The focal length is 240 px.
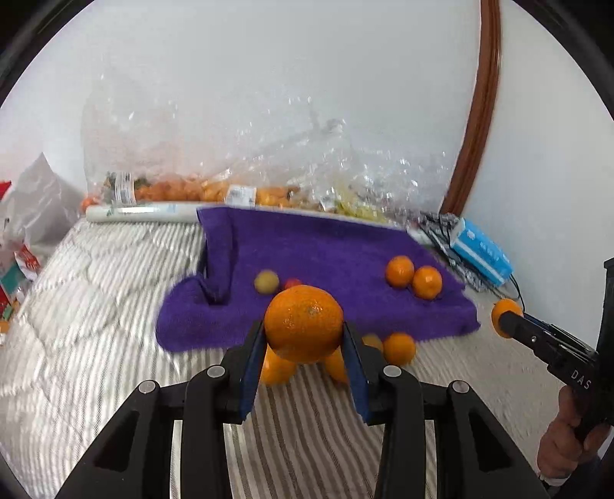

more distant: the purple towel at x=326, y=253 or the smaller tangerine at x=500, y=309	the purple towel
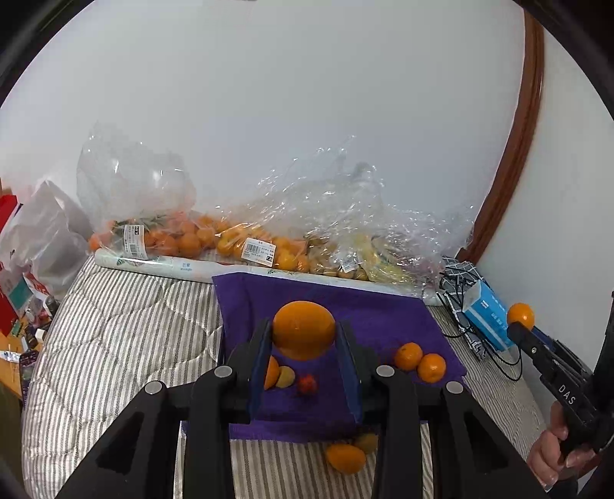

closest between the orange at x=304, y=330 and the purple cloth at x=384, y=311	the orange
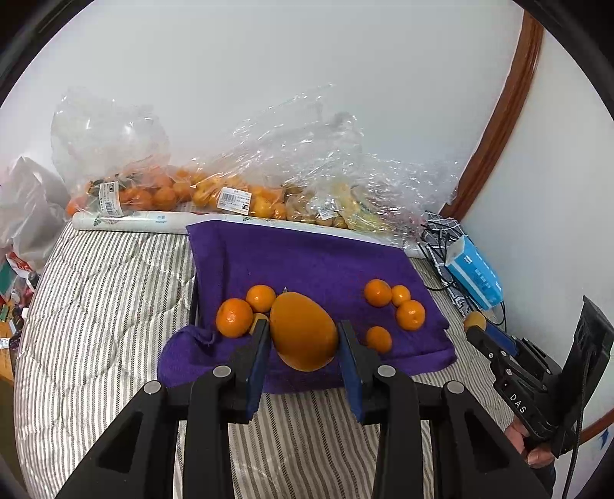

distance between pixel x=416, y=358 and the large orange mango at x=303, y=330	21 cm
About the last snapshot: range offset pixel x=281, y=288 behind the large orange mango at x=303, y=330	20 cm
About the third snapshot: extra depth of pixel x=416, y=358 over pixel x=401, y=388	18 cm
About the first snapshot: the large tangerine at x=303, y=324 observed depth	10 cm
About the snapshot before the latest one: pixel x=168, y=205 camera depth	33 cm
